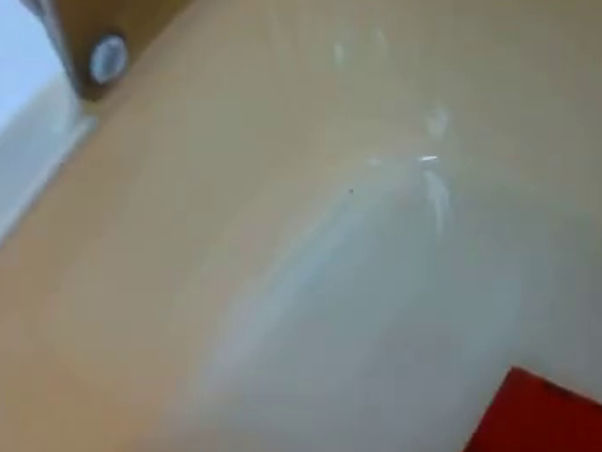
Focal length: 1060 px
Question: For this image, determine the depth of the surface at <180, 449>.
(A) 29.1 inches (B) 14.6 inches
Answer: B

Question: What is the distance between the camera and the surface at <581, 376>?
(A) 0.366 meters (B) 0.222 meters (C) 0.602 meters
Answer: A

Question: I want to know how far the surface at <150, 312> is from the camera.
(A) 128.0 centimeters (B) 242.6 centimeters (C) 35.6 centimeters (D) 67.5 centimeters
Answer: C

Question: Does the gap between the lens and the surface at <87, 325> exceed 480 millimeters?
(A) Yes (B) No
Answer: B

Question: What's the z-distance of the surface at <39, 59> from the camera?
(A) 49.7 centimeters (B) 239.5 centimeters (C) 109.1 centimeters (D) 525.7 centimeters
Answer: A

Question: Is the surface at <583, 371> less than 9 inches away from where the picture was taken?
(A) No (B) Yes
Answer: A

